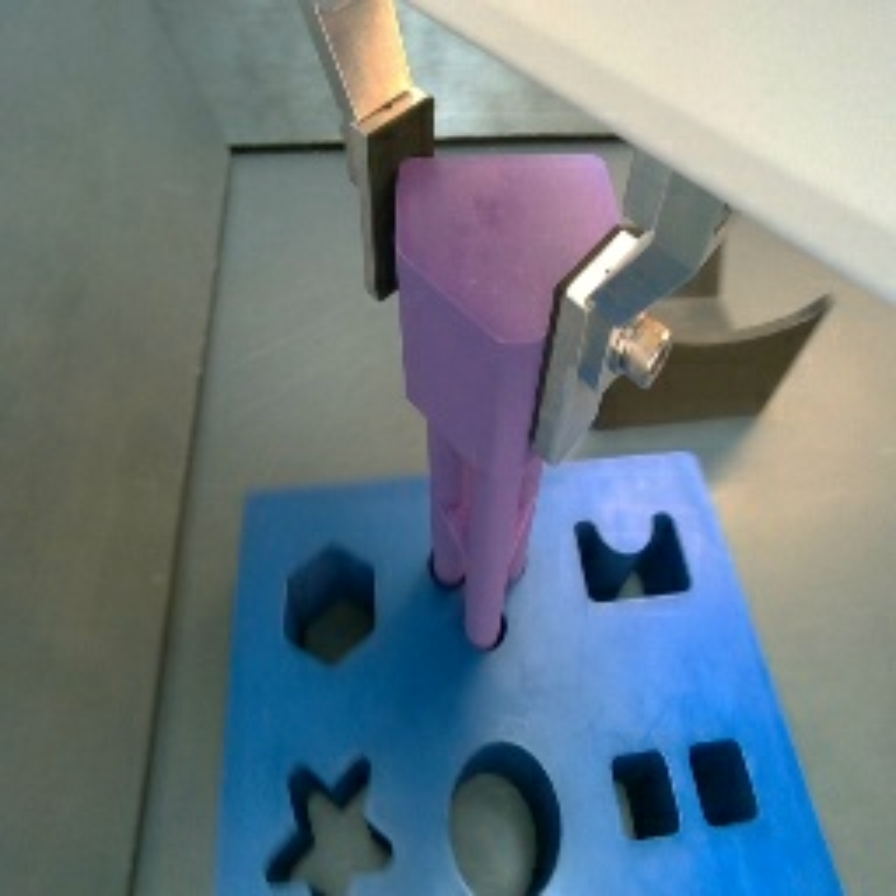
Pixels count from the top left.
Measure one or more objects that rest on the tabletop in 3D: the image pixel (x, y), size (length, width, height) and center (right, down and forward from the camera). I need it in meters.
1. brown curved block: [719, 372]; [0.118, 0.010, 0.063]; [0.154, -0.030, 0.333] m

